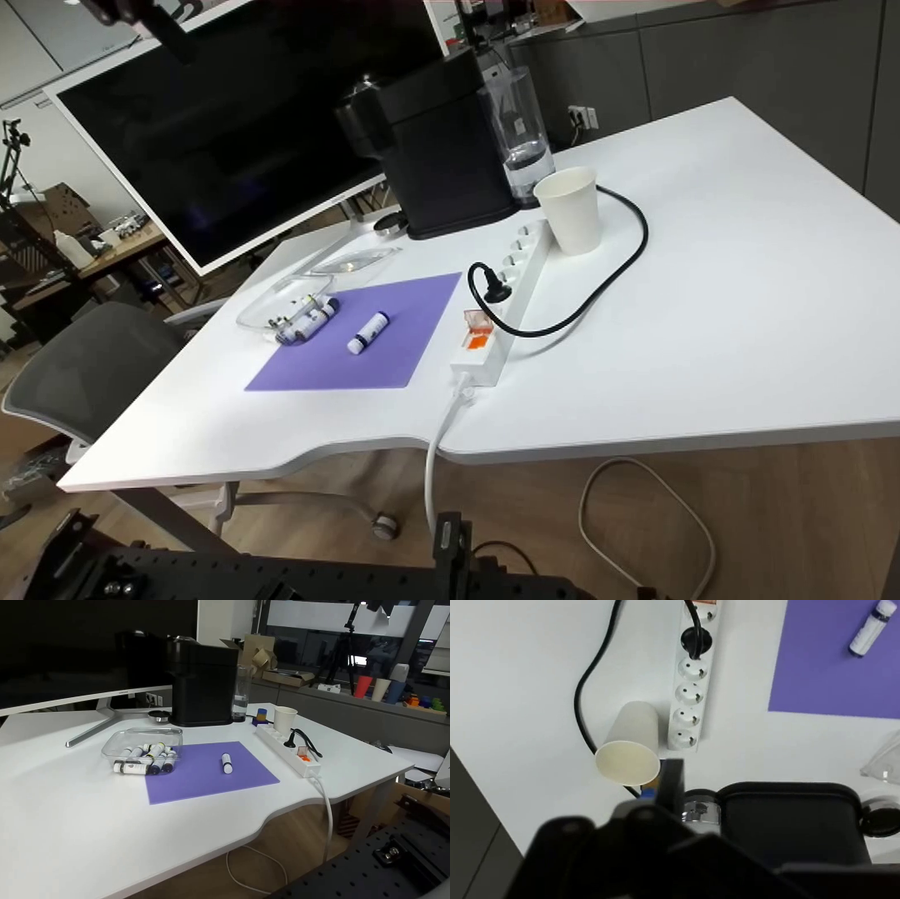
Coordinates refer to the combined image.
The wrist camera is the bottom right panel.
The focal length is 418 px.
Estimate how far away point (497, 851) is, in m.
1.53
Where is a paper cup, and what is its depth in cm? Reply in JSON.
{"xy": [629, 743], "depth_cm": 56.3}
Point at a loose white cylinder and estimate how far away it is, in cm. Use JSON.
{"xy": [871, 628], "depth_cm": 53.2}
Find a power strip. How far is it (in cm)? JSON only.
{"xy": [701, 664], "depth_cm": 56.9}
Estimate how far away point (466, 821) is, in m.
1.48
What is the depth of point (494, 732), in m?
0.68
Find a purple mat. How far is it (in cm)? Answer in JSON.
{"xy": [837, 675], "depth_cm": 60.3}
